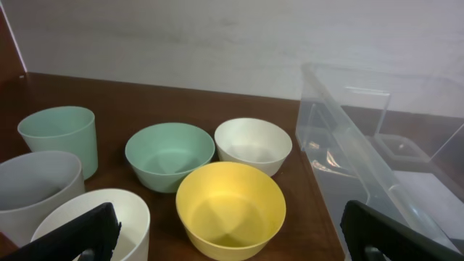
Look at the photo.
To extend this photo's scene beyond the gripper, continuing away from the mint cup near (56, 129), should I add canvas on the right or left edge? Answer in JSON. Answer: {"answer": "right"}
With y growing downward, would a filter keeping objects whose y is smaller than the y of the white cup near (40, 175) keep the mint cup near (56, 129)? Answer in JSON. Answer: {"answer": "yes"}
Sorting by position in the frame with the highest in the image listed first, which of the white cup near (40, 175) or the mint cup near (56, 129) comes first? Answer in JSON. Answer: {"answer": "the mint cup"}
